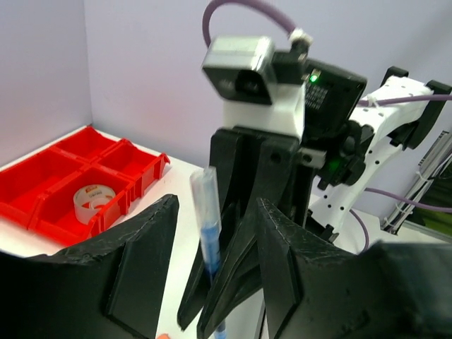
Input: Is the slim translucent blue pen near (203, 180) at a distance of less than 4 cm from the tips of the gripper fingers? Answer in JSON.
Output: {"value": true}
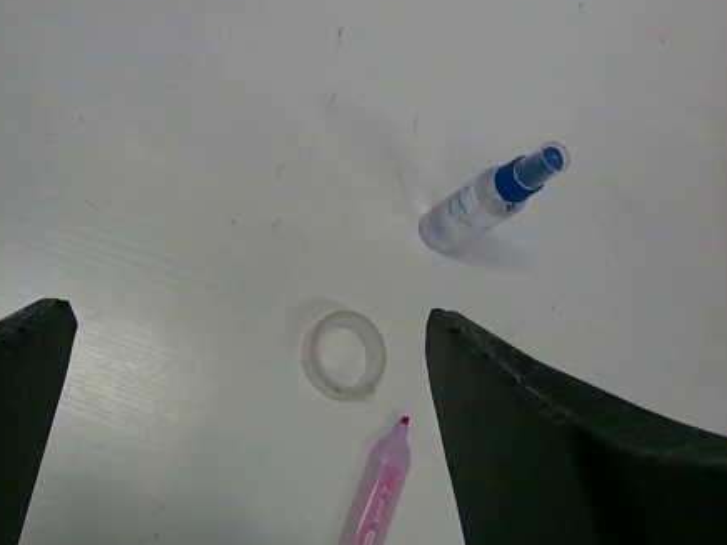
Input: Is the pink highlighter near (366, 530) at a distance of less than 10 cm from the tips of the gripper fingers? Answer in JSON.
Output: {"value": false}
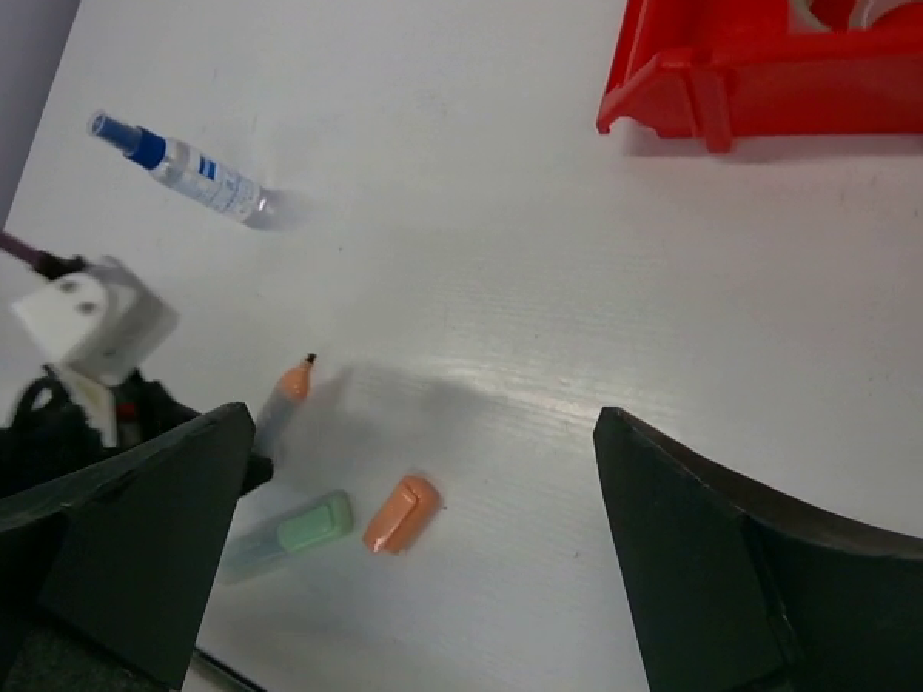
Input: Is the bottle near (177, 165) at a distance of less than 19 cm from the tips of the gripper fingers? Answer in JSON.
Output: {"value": false}
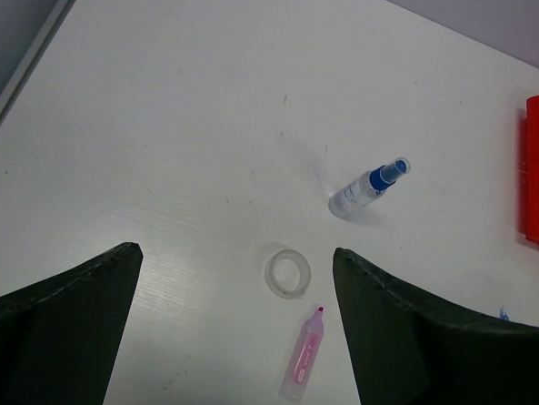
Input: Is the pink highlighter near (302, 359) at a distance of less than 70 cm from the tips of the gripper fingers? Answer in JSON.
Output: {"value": true}
